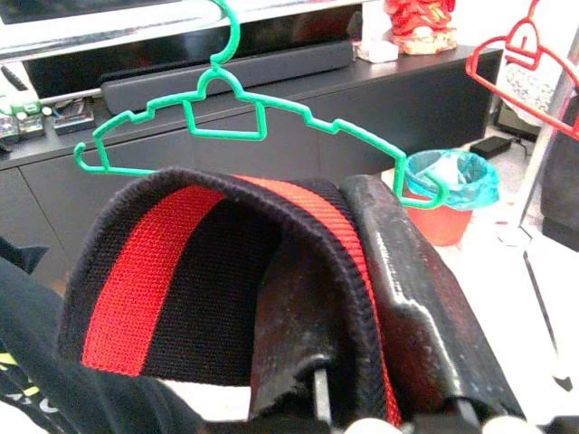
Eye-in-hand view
Distance (pixel column 44, row 134, pixel column 72, row 306) (inches):
40.1
Distance (pixel column 51, row 141, pixel column 564, row 359) (inches):
51.6
Distance (pixel column 359, row 43, pixel column 92, row 361) (inches):
54.1
farther one between pixel column 359, row 43 and pixel column 564, row 359:
pixel column 359, row 43
